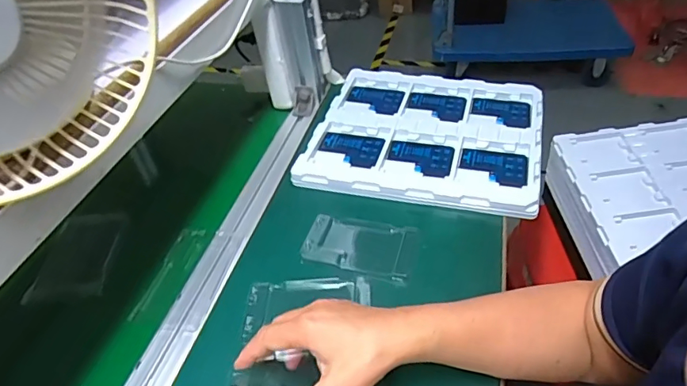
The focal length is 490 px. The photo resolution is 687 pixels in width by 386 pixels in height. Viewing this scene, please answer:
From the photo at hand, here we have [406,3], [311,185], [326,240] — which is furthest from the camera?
[406,3]

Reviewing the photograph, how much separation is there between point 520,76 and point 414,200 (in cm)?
162.4

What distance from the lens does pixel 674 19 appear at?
1.897m

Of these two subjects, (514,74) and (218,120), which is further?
(514,74)

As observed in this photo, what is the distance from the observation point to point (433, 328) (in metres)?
0.390

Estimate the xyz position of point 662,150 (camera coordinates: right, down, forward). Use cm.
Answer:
(54.3, -7.1, 76.5)

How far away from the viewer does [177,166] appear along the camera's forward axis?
99.2 centimetres

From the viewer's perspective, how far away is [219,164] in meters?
1.000

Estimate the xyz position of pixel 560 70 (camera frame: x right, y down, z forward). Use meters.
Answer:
(0.900, -0.505, 1.913)

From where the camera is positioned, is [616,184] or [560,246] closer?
[616,184]

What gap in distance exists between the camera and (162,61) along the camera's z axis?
18.84 inches

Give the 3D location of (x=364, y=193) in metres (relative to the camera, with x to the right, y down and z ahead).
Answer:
(0.030, 0.000, 0.631)

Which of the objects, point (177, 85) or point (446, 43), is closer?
point (177, 85)

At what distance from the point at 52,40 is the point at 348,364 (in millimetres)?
302

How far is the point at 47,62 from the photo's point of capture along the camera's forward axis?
34.9 cm

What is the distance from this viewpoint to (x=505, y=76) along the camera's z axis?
201.2 centimetres

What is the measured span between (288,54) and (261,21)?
0.059 meters

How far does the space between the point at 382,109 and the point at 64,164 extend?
0.484 m

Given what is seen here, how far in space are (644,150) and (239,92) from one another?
709 mm

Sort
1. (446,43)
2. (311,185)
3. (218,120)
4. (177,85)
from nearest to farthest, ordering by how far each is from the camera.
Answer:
(177,85) < (311,185) < (218,120) < (446,43)

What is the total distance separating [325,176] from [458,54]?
1465mm

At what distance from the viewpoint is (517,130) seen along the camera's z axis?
2.189 ft

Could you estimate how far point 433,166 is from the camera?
64.4cm
